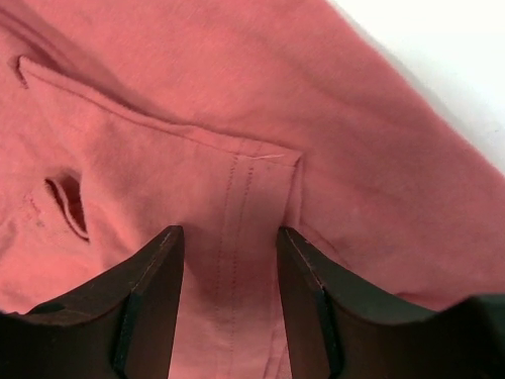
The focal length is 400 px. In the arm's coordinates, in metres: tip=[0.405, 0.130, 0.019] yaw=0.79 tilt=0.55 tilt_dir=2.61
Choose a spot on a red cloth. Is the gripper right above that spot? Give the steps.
Red cloth: at (149, 85)
Where the gripper would land: (229, 232)
Gap right in the image ≈ -0.030 m
Gap up in the image ≈ 0.053 m
Image right, in the arm's axes = (cos(yaw), sin(yaw)) = (cos(0.79), sin(0.79)) = (0.704, 0.710)
Image up, in the arm's axes = (-sin(yaw), cos(yaw)) = (-0.710, 0.704)
Move = gap right * image right + gap up * image up = -0.030 * (0.704, 0.710) + 0.053 * (-0.710, 0.704) = (-0.059, 0.016) m
New position = tip + move = (0.405, 0.130) + (-0.059, 0.016) = (0.346, 0.146) m
Length of the move = sqrt((-0.059)^2 + 0.016^2) = 0.061 m
Lined up (within 0.02 m)? 0.061 >= 0.02, so no
